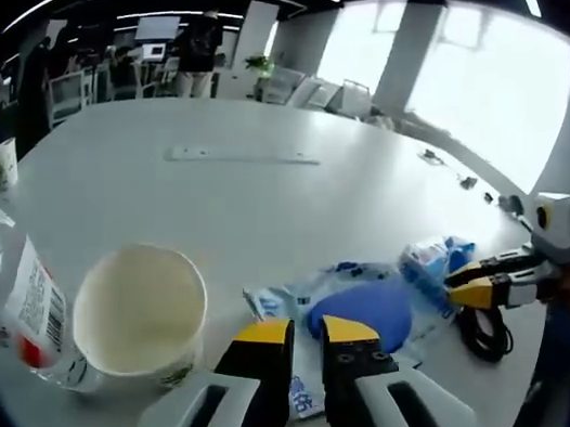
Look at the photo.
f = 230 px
I need to know: is point (353, 117) over 3100 millimetres from the camera? True or false? Answer: false
I need to know: is point (116, 246) over 76 millimetres from the camera? True or false? Answer: true
I need to know: is point (400, 224) over 210 millimetres from the camera? True or false? Answer: true
I need to know: is point (463, 378) over 300 millimetres from the camera? True or false? Answer: false
I need to know: is point (393, 331) over 70 millimetres from the camera? True or false? Answer: true
I need to know: is point (251, 126) over 800 millimetres from the camera? True or false? Answer: false
Kindly provide the distance between point (393, 331) and point (463, 378). Roughly is fine. Answer: My estimate is 112 millimetres.
